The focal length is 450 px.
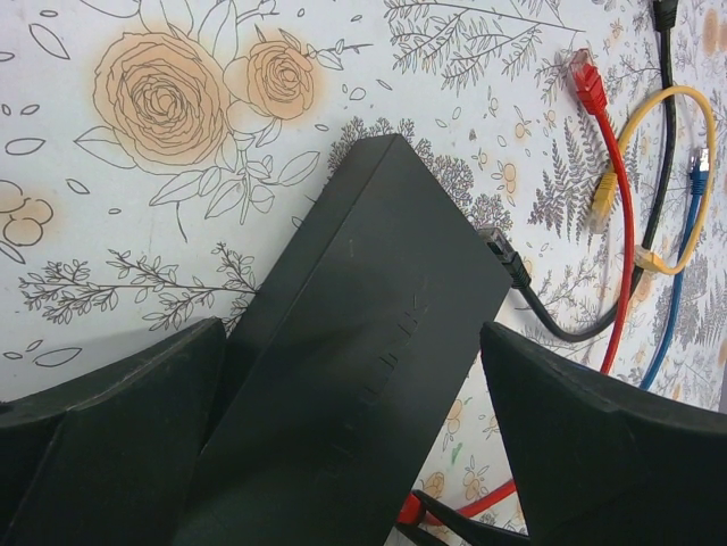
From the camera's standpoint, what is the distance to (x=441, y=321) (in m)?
0.184

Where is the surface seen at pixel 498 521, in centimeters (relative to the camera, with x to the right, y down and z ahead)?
(9.3, 15.8, 28.6)

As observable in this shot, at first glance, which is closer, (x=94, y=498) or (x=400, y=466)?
(x=94, y=498)

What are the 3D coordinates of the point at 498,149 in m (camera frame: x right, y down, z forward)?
(0.076, -0.067, 0.234)

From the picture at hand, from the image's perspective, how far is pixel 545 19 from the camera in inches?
9.63

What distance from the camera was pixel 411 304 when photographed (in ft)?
0.563

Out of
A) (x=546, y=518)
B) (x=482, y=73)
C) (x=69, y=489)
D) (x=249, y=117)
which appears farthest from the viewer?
(x=482, y=73)

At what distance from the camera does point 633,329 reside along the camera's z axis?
0.385 metres

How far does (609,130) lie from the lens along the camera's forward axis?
11.15 inches

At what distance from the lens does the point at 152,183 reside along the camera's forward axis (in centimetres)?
13.4

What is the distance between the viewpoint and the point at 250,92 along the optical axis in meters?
0.149

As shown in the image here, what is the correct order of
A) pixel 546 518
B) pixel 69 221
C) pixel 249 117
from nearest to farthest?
pixel 546 518 → pixel 69 221 → pixel 249 117

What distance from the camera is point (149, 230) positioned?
0.135 m

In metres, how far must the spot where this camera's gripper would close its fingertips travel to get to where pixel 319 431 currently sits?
0.037

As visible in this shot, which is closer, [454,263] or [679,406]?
[679,406]

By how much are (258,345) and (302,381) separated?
0.019m

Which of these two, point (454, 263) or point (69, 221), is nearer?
point (69, 221)

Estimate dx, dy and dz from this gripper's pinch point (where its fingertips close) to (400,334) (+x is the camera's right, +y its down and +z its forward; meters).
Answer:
(0.019, 0.004, 0.020)

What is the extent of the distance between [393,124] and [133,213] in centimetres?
11.0

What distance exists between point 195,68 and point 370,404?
0.419 feet

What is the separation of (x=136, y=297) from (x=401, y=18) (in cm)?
15.0

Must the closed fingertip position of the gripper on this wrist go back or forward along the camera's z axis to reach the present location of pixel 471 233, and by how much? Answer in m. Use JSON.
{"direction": "forward", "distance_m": 0.039}

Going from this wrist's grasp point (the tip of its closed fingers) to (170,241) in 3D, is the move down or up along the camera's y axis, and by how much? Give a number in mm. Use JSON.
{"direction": "up", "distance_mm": 29}

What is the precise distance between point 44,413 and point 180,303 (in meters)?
0.074

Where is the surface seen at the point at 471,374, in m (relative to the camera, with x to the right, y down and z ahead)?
(0.065, 0.054, 0.247)

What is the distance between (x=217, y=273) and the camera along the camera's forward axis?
150 millimetres

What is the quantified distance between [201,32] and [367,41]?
0.219 feet
